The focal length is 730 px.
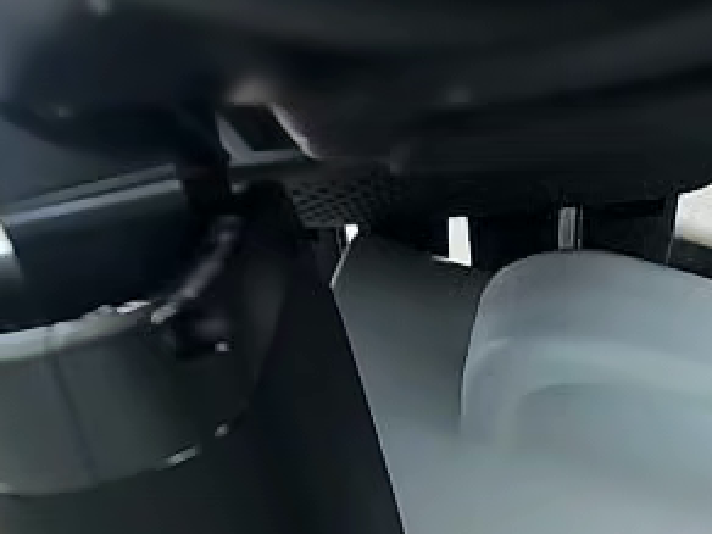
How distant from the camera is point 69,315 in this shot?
63 millimetres

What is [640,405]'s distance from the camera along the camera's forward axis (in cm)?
8.5

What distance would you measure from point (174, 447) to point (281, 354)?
12 mm

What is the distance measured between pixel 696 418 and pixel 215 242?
63mm

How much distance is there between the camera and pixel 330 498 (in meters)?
0.065

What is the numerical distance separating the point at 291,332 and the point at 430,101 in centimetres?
2.3

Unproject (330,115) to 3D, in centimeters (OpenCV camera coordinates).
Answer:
(-0.2, -1.1, 5.8)

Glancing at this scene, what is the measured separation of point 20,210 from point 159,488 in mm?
25

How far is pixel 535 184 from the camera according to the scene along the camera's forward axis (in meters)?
0.074

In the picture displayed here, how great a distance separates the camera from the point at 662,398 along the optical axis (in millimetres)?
81

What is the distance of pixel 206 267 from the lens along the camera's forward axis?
60 millimetres

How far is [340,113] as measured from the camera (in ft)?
0.189

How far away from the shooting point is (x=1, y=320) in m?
0.064

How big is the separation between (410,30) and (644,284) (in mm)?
50

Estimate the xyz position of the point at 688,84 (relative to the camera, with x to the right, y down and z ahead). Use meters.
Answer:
(0.024, -0.013, 0.055)

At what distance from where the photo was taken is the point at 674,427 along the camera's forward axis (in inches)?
3.44

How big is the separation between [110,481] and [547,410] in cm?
5.2

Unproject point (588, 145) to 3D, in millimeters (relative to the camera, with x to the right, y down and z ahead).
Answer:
(19, -10, 61)
